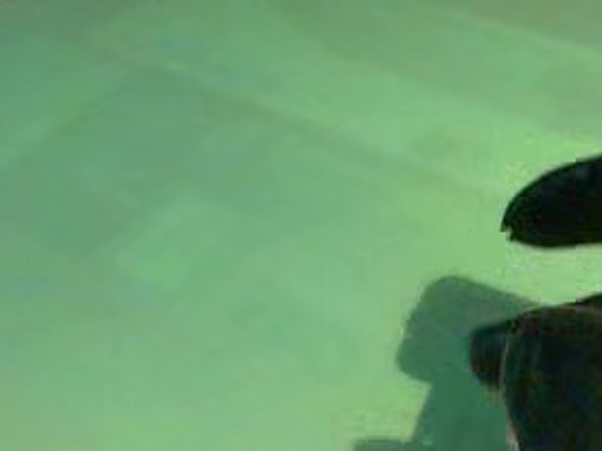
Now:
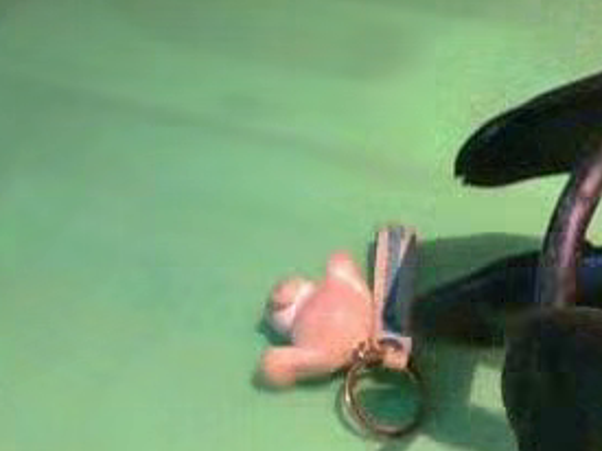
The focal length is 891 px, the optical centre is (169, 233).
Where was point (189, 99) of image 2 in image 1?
[367, 129]
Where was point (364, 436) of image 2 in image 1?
out of view
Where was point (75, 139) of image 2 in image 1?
[234, 158]
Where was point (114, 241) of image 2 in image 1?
[288, 295]
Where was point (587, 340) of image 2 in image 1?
on the gripper
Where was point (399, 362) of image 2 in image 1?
out of view
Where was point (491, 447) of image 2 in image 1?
out of view
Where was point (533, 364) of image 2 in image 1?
on the gripper
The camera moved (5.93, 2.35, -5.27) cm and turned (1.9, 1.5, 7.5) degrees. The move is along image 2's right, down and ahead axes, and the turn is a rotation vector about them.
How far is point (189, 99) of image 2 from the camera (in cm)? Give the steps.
In image 1: (367, 129)
Lens distortion: small
Without the rotation = (367, 129) rotated by (-1.9, -1.5, -7.5) degrees = (329, 136)
Parallax in x = 329 - 189 = 140 px
Pixels from centre = 329 - 169 = 160 px
Depth = (focal length * move right - pixels from centre * move ahead) / parallax = (891 * 5.93 - 160 * (-5.27)) / 140 = (5283.63 - (-843.2)) / 140 = 6126.83 / 140 = 43.8 cm
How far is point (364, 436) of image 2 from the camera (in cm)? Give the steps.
In image 1: out of view, so can't triangulate
Depth ~ 27.4 cm
